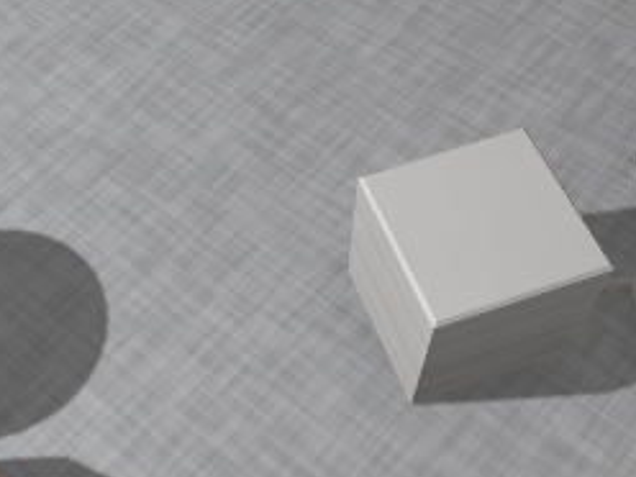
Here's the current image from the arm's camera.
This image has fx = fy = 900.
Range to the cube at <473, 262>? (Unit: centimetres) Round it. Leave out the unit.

25

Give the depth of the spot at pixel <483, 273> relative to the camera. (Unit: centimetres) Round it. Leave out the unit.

24

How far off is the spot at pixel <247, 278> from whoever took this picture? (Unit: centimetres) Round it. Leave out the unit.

30

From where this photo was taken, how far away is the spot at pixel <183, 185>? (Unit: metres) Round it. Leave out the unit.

0.32

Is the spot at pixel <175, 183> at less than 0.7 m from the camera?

Yes.

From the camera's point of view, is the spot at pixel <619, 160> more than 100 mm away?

Yes.

